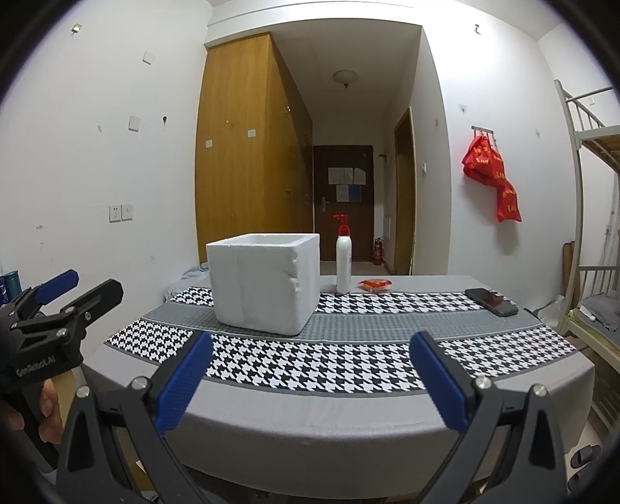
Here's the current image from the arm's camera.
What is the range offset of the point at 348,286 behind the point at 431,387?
Around 1.7 feet deeper.
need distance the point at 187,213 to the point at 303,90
7.6 feet or so.
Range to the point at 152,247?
Approximately 4.0 feet.
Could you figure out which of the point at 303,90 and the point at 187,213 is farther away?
The point at 303,90 is the farther one.
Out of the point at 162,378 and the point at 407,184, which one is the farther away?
The point at 407,184 is farther.
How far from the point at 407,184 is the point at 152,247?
roughly 9.2 feet
